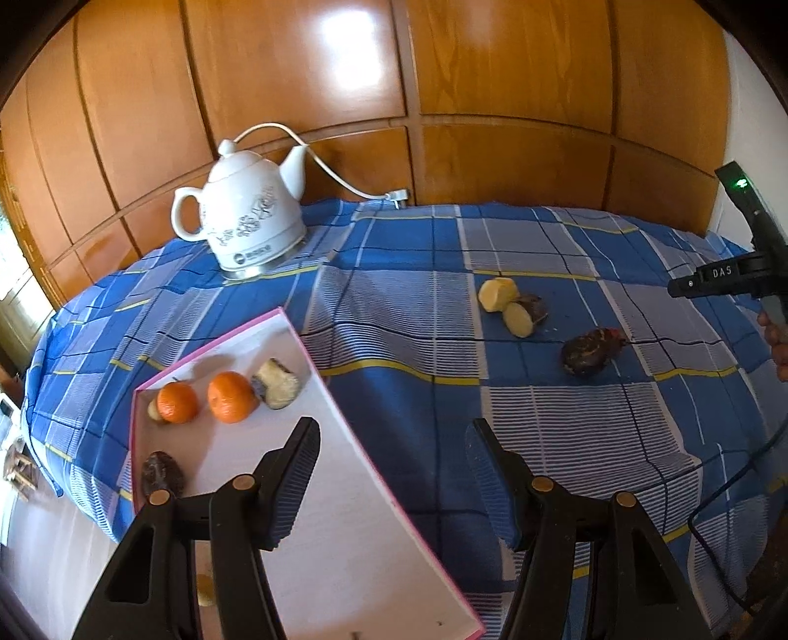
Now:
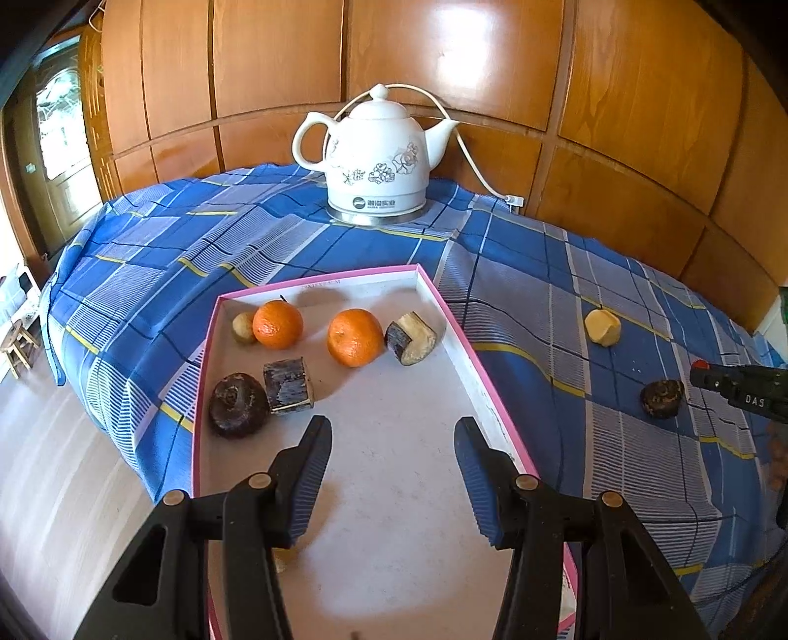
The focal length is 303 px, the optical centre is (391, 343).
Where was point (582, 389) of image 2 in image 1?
[476, 375]
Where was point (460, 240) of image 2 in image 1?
[335, 261]
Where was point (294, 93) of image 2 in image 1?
[175, 166]
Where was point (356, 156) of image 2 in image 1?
[222, 218]
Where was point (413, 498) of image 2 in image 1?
[298, 530]
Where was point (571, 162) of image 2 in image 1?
[442, 135]
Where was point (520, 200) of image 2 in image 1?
[402, 192]
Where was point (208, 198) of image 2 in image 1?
[130, 289]
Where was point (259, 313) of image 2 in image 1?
[159, 398]
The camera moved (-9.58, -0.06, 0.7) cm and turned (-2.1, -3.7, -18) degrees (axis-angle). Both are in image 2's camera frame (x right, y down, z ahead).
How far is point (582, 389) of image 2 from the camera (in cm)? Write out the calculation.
Match in image 1: (476, 375)
Lens distortion: too large to triangulate
Depth ≈ 22.6 cm
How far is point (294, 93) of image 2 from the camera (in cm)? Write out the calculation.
Match in image 1: (175, 166)
Lens distortion: too large to triangulate
Depth ≈ 44.6 cm
